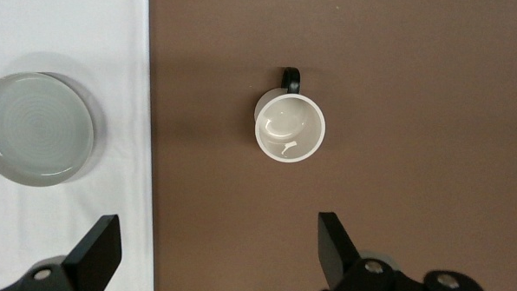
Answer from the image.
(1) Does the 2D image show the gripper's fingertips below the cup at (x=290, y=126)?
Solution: yes
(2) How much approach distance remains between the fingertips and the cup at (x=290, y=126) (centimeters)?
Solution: 37.2
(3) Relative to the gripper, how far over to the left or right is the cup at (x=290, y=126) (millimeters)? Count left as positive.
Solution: -92
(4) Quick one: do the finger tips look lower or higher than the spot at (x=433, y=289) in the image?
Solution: higher
